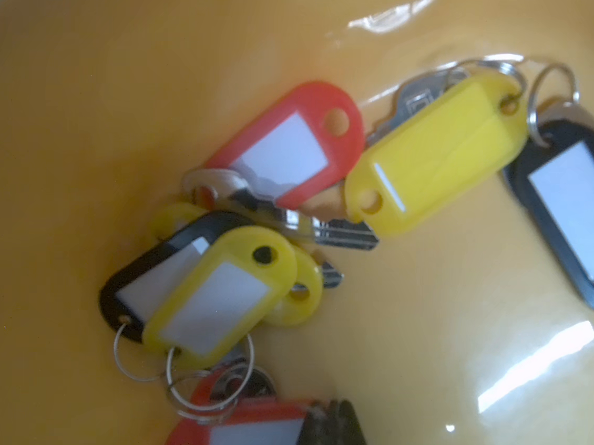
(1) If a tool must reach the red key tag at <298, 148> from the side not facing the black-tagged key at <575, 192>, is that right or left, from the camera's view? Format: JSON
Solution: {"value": "left"}
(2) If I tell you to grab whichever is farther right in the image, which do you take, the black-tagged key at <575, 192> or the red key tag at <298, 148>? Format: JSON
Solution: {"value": "the black-tagged key"}
